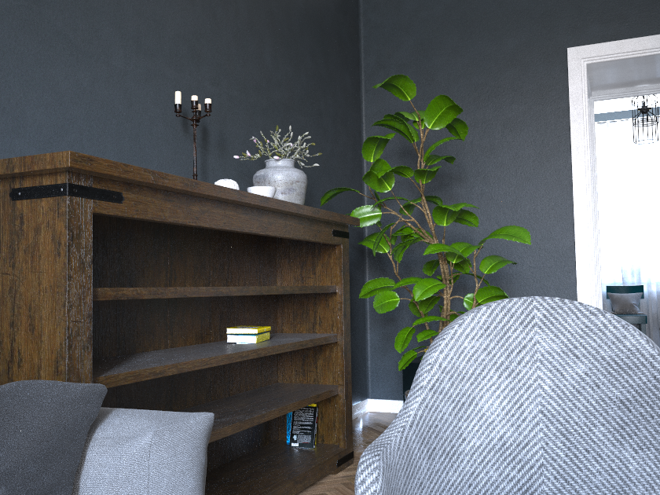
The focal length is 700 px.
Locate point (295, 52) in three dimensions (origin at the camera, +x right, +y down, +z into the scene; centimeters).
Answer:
(-20, -109, 389)

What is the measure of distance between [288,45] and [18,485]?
310cm

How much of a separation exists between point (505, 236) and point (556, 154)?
146 centimetres

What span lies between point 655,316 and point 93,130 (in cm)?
753

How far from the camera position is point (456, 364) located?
1.30 meters

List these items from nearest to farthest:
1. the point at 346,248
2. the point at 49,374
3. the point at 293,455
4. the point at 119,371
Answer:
the point at 49,374 → the point at 119,371 → the point at 293,455 → the point at 346,248

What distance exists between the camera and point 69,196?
1.69 meters

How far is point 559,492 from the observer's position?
129 cm

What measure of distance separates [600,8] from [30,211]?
3.74 metres

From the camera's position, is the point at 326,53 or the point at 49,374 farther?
the point at 326,53

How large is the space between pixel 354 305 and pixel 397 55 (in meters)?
1.73

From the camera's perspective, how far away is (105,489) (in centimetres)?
122

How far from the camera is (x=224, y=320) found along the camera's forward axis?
3021 mm

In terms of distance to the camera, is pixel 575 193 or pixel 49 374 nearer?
pixel 49 374

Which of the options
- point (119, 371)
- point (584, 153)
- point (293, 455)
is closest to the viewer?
point (119, 371)

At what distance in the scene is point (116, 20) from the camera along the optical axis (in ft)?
8.25

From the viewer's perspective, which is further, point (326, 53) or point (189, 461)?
point (326, 53)

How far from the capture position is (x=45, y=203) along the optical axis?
1.71 m

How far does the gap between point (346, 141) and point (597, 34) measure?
1667 mm

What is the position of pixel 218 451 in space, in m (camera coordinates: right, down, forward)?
(-0.47, 0.86, 2.94)

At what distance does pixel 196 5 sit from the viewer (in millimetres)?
3000

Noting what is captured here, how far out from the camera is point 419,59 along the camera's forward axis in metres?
4.70

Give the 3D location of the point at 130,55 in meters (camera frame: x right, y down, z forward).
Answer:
(-0.74, -0.72, 2.58)
